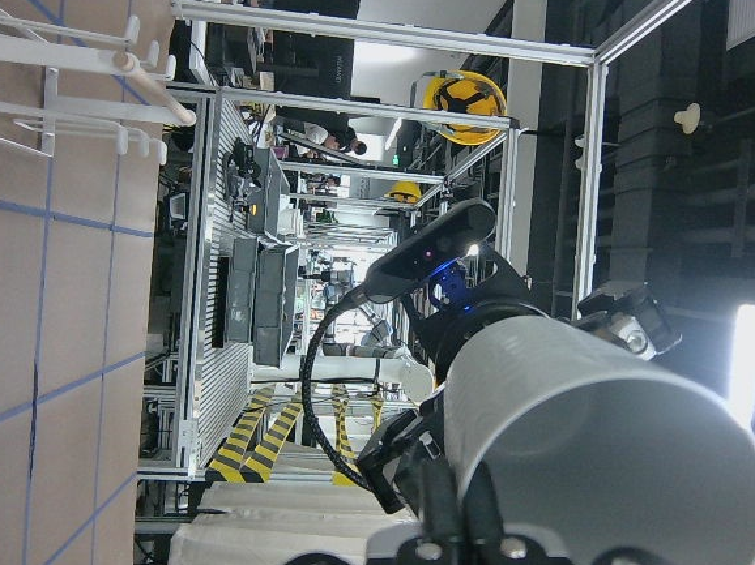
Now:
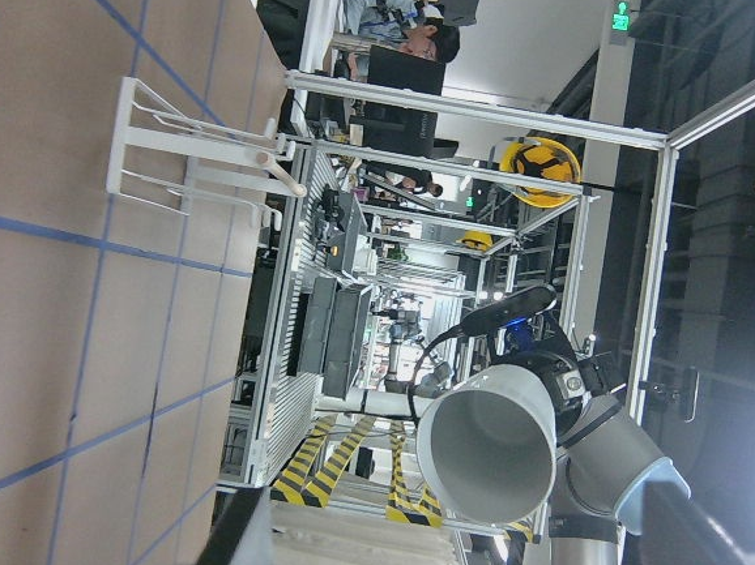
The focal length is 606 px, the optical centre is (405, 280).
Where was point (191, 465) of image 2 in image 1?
[101, 454]
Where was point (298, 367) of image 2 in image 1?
[224, 337]
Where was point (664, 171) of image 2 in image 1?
[594, 88]
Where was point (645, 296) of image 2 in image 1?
[584, 225]
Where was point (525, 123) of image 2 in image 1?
[445, 44]
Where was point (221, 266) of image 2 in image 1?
[110, 223]
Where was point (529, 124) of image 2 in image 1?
[450, 46]
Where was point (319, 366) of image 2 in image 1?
[247, 333]
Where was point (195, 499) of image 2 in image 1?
[110, 492]
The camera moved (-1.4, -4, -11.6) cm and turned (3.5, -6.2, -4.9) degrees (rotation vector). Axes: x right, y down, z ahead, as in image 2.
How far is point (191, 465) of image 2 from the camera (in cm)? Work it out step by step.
Same point in image 1: (101, 454)
Lens distortion: small
Without the rotation = (101, 454) rotated by (-3.5, 6.2, 4.9) degrees = (160, 462)
Parallax in x = 160 - 191 = -31 px
Pixels from centre = 160 - 405 = -245 px
Depth = (focal length × move right - pixels from centre × move ahead) / parallax = (606 × (-1.4) - (-245) × (-11.6)) / (-31) = (-848.4 - 2842) / (-31) = -3690.4 / (-31) = 119.0 cm
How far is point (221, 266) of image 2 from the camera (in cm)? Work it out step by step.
Same point in image 1: (110, 223)
Lens distortion: small
Without the rotation = (110, 223) rotated by (-3.5, 6.2, 4.9) degrees = (192, 241)
Parallax in x = 192 - 221 = -29 px
Pixels from centre = 192 - 405 = -213 px
Depth = (focal length × move right - pixels from centre × move ahead) / parallax = (606 × (-1.4) - (-213) × (-11.6)) / (-29) = (-848.4 - 2470.8) / (-29) = -3319.2 / (-29) = 114.5 cm
